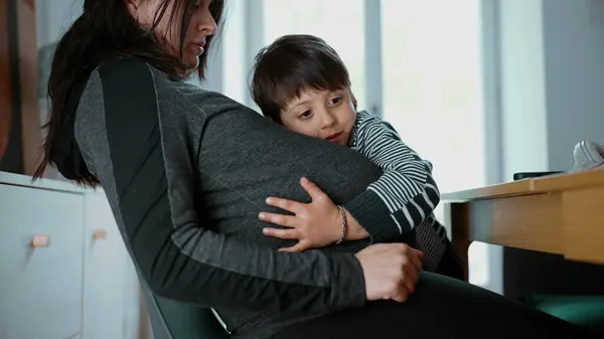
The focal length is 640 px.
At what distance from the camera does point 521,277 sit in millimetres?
1905

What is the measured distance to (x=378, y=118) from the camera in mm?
1292

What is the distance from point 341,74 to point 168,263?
69 cm

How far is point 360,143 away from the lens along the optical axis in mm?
1263

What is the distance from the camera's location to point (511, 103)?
10.5ft

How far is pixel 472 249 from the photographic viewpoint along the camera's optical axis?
3.28 meters

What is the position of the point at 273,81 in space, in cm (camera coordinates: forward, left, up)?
(130, 6, 18)

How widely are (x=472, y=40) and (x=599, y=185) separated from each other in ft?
9.62

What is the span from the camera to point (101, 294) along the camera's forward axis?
2.01 metres

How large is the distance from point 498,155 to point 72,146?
8.78 feet

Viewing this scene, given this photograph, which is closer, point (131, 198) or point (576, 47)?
point (131, 198)

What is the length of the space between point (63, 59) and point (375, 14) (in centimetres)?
247

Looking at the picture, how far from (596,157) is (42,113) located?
60.8 inches

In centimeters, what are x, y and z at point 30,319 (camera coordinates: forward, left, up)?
(136, 58, -32)

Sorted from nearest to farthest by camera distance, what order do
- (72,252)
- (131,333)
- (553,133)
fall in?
(72,252)
(131,333)
(553,133)

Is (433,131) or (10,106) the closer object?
(10,106)

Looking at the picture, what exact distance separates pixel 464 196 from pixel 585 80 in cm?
204

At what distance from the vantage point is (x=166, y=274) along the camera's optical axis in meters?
0.74

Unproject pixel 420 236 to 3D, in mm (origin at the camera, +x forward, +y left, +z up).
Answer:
(1145, -211, -120)

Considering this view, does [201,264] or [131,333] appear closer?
[201,264]

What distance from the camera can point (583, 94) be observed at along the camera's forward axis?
303 cm

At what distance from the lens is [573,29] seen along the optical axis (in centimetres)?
302

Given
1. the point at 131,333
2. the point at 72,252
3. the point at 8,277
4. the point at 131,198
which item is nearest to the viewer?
the point at 131,198
